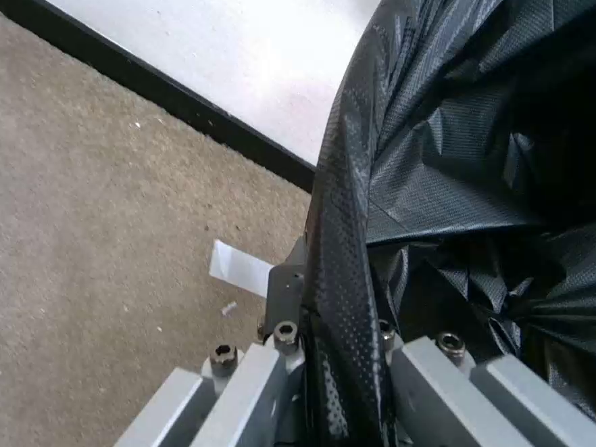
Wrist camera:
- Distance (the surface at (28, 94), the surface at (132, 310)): 0.290 m
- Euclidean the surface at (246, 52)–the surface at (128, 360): 0.374 m
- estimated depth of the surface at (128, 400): 0.400 m
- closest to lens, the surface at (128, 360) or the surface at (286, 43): the surface at (128, 360)
